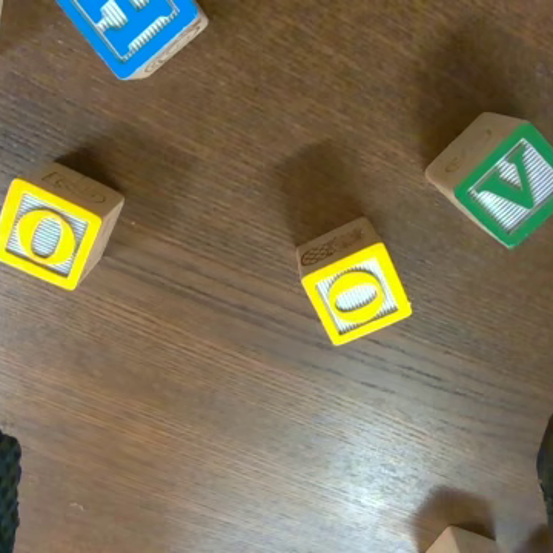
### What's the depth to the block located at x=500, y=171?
around 15.3 centimeters

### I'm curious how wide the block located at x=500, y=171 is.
around 4.1 centimeters

